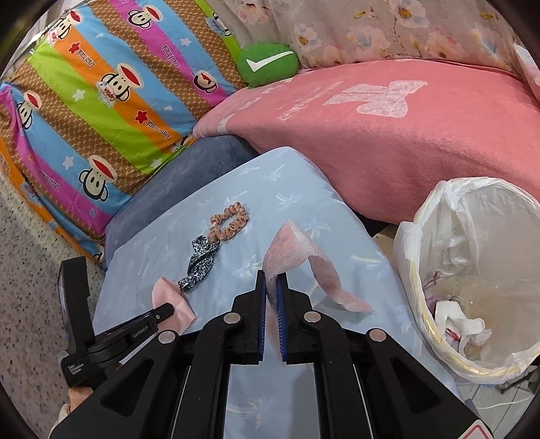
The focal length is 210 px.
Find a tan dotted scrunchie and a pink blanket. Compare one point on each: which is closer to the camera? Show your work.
Tan dotted scrunchie: at (216, 233), depth ≈ 32.6 cm
Pink blanket: at (387, 130), depth ≈ 28.6 cm
Compare the depths: 28.6 < 32.6
Answer: pink blanket
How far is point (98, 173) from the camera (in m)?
0.698
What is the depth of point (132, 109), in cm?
69.5
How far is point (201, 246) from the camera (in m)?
0.330
